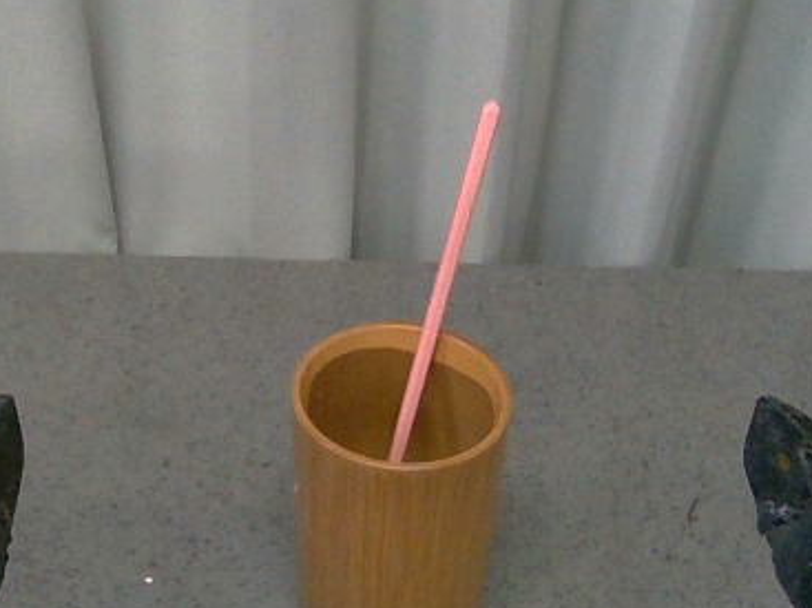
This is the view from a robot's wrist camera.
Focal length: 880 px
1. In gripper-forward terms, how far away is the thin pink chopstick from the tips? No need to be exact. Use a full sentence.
Measured along the approach axis, the fingertips are short of the thin pink chopstick by 24 centimetres.
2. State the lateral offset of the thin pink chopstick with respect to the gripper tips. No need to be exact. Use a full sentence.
The sideways correction needed to align the end effector with the thin pink chopstick is 6 centimetres to the right.
